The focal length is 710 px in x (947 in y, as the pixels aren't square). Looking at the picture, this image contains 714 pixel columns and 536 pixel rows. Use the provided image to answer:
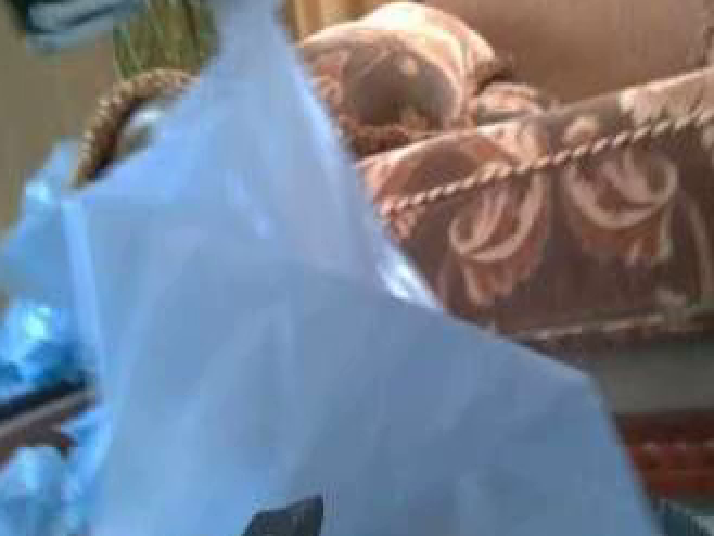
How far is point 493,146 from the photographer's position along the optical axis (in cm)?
90.4

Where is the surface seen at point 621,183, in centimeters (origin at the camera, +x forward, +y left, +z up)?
(79.9, -31.2, 7.5)

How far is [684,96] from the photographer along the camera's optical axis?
79.6 cm

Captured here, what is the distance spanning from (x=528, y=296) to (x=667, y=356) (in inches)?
7.55

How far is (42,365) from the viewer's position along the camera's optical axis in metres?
1.62

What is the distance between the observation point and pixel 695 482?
85.1 cm

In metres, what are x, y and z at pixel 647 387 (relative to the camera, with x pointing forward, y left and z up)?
(0.877, -0.379, -0.117)

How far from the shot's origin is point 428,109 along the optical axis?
1155 millimetres

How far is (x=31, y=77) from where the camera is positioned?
7.953 ft

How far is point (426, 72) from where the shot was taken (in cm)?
118.2

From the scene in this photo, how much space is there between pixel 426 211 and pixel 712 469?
0.44 meters

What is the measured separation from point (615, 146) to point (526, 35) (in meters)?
0.95

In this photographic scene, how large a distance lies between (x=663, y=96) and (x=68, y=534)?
44.06 inches

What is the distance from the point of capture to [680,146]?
76.8 cm

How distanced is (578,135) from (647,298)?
0.564 ft

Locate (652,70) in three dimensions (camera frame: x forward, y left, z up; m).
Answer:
(1.532, -0.669, 0.336)

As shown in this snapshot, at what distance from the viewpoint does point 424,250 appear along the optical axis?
922 mm

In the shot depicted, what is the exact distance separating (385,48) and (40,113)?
1685mm
